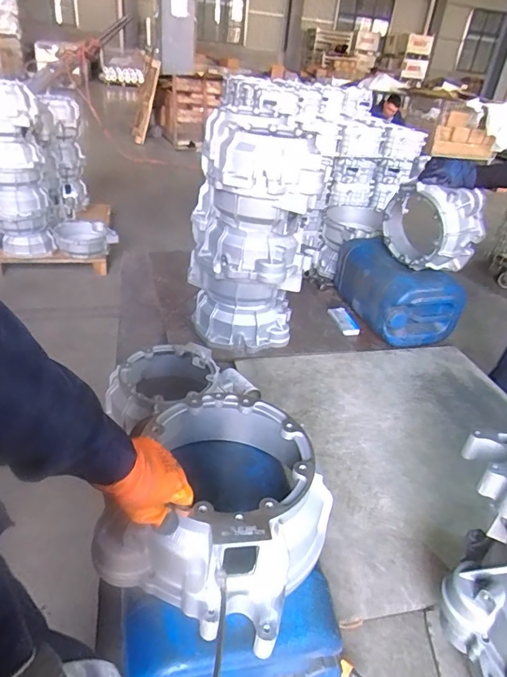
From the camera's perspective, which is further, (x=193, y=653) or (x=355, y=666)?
(x=355, y=666)

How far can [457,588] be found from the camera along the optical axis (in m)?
0.657

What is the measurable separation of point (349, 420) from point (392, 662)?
54.5 cm

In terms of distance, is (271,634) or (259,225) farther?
(259,225)

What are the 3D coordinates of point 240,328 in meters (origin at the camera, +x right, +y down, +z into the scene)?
(-0.040, -0.030, 1.372)

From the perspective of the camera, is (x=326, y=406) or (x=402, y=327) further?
(x=402, y=327)

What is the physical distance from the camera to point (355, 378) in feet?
4.348

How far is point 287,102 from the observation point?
91.01 inches

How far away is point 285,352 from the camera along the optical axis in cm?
139.4

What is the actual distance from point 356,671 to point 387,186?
234.5 cm

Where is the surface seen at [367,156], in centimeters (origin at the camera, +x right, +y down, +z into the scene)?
(61.7, -98.2, 249.3)

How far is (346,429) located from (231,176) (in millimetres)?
699

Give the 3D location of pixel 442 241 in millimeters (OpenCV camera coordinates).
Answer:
(562, -290, 1374)

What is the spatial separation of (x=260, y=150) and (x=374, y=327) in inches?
26.79

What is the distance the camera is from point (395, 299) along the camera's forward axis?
1408mm

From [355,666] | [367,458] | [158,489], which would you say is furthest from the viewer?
[367,458]

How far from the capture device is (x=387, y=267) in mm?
1505

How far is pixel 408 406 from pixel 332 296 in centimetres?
61.9

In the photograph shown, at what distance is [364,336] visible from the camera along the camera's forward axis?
1.530 m

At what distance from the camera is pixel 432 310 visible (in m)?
1.443

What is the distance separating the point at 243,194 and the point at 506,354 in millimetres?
946

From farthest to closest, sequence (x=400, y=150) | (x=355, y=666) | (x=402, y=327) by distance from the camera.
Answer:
1. (x=400, y=150)
2. (x=402, y=327)
3. (x=355, y=666)

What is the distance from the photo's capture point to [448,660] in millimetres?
713
